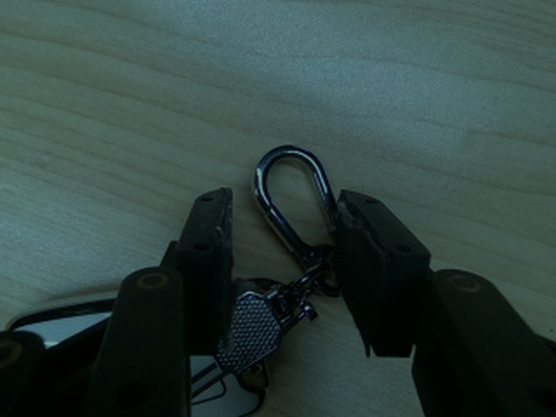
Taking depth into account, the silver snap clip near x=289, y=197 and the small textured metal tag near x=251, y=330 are 42 mm apart.
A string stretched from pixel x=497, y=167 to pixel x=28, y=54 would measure 141 mm.
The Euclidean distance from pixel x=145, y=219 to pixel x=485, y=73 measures 110 mm.
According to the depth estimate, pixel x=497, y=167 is 118 mm from the camera.
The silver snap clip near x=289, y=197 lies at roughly 112 mm from the camera.
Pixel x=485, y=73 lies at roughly 116 mm from the camera.
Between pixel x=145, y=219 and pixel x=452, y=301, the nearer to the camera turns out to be pixel x=452, y=301.
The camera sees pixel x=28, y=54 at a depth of 102 mm.
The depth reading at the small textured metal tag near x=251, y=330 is 85 mm.
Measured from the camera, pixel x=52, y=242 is 106 mm away.
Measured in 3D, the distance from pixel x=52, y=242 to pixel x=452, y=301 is 104 mm.
